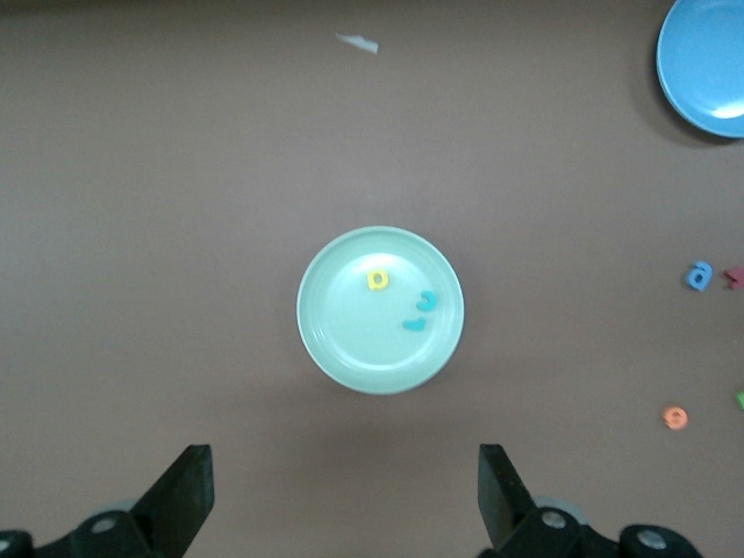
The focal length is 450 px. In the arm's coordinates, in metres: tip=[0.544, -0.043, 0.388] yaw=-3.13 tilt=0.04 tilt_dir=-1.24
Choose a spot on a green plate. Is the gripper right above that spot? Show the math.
Green plate: at (380, 305)
Going straight down, the gripper lands at: (371, 317)
Error right in the image ≈ 0.011 m
Error up in the image ≈ 0.015 m
Image right, in the arm's axes = (cos(yaw), sin(yaw)) = (cos(-3.13), sin(-3.13)) = (-1.000, -0.012)
Image up, in the arm's axes = (-sin(yaw), cos(yaw)) = (0.012, -1.000)
Move = error right × image right + error up × image up = 0.011 × (-1.000, -0.012) + 0.015 × (0.012, -1.000) = (-0.011, -0.015) m
New position = tip + move = (0.544, -0.043) + (-0.011, -0.015) = (0.533, -0.058) m
Length of the move = √((-0.011)² + (-0.015)²) = 0.019 m
Lined up (within 0.02 m)? 0.019 < 0.02, so yes
